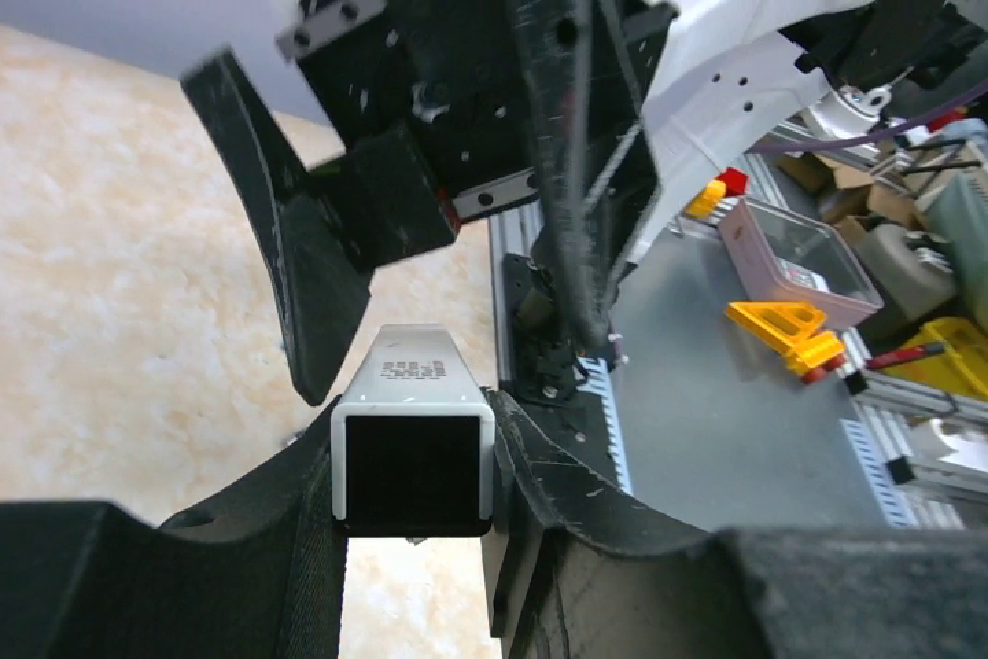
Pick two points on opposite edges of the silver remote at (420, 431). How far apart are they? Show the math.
True size: about 2.9 cm
Opposite edges: (331, 431), (494, 431)
Size in the image = 494 - 331 = 163 px
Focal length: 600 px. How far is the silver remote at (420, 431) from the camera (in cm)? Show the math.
Distance = focal length * true size / size in the image = 600 * 2.9 / 163 = 10.7 cm
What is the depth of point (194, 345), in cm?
49.6
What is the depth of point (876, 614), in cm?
3.0
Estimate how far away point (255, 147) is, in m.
0.196
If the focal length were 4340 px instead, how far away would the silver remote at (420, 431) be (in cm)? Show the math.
Distance = focal length * true size / size in the image = 4340 * 2.9 / 163 = 77.2 cm
